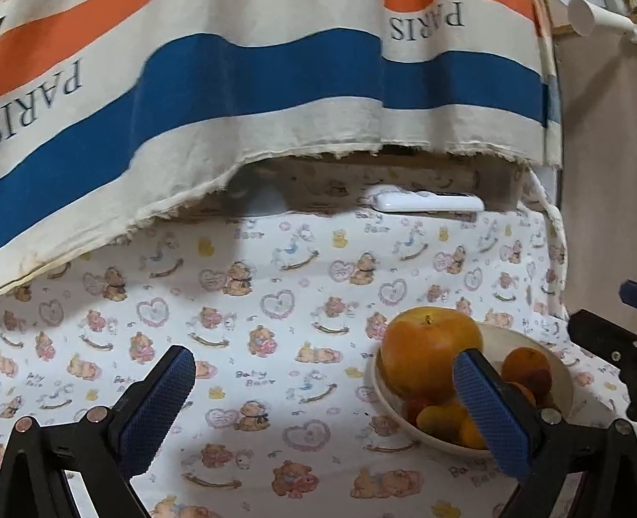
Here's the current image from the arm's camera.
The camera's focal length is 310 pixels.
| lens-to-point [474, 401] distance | 0.084 m |
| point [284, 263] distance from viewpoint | 0.303 m |
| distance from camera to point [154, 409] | 0.074 m |
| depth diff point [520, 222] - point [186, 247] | 0.119 m |
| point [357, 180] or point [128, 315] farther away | point [357, 180] |
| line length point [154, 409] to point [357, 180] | 0.406 m |
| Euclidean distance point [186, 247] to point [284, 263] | 0.098 m |
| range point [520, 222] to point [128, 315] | 0.529 m |
